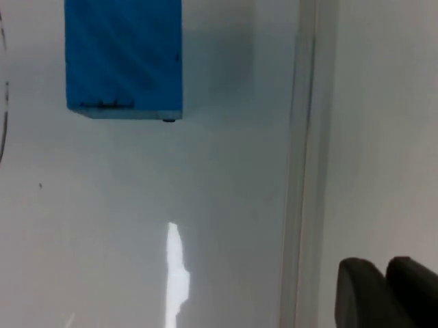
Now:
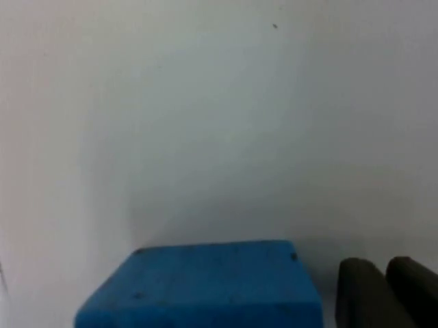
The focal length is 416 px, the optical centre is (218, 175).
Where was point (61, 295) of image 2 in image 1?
[38, 61]
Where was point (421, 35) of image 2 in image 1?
out of view
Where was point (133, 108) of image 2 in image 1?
out of view
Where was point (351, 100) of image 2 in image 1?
out of view
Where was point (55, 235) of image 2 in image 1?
[37, 22]
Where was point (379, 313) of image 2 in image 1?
on the gripper
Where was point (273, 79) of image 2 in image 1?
out of view
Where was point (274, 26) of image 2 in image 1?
out of view
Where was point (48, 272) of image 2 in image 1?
[30, 46]
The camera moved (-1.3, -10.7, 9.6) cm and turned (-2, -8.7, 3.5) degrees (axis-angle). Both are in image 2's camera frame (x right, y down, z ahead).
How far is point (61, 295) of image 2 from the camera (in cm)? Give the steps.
Match in image 1: (38, 61)
Lens distortion: small
Without the rotation = (38, 61) rotated by (2, 8.7, -3.5) degrees = (101, 61)
Disparity in y = 61 - 295 = -234 px
Pixels from centre = 61 - 175 = -114 px
Depth = (focal length * move down - pixels from centre * move ahead) / disparity = (416 * (-10.7) - (-114) * 9.6) / (-234) = (-4451.2 - (-1094.4)) / (-234) = -3356.8 / (-234) = 14.3 cm
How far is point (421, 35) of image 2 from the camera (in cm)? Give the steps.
Match in image 1: out of view, so can't triangulate
Depth ~ 12.7 cm
